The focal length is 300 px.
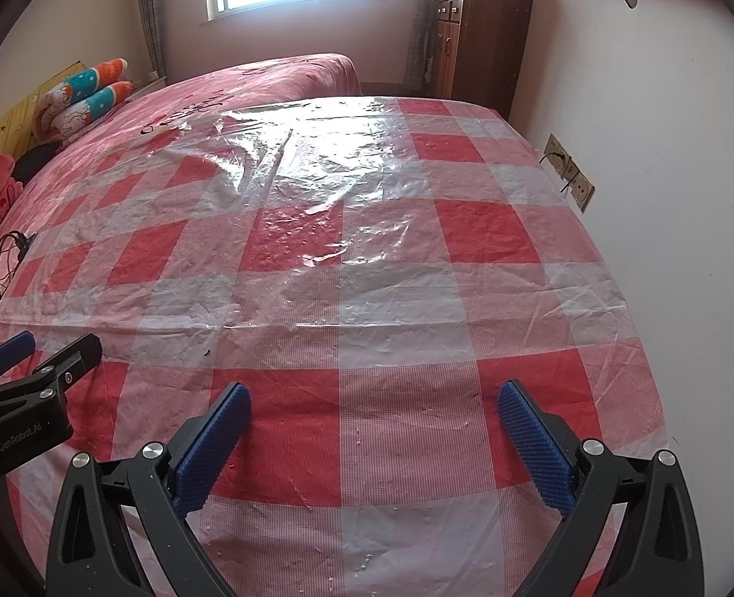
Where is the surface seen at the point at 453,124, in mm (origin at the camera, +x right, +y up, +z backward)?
(88, 181, -270)

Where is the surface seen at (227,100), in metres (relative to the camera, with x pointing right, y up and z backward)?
(-0.396, 0.553, -0.653)

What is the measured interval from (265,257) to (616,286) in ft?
0.699

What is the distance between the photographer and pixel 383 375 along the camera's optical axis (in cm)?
12.0

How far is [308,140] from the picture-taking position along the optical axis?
0.813ft

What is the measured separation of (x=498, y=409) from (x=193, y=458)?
109 millimetres

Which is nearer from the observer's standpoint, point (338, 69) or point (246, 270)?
point (246, 270)

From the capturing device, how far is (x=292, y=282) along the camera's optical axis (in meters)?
0.149

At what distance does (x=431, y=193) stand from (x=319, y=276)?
98 mm

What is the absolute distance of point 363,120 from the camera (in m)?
0.273

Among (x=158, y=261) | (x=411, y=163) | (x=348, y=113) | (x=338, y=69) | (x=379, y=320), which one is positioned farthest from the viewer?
(x=338, y=69)

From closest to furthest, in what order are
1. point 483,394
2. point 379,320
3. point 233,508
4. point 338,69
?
point 233,508, point 483,394, point 379,320, point 338,69

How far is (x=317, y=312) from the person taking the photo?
0.454ft

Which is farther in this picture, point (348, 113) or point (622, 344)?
point (348, 113)

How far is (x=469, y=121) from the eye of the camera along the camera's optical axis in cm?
27.7

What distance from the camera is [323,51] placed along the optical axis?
180.0cm

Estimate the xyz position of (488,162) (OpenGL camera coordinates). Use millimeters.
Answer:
(101, 114, -222)

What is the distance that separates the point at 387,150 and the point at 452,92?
51.29 inches

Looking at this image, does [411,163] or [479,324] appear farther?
[411,163]

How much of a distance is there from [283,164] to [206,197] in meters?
0.066

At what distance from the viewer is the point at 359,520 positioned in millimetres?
86

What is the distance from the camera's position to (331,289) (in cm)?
14.6
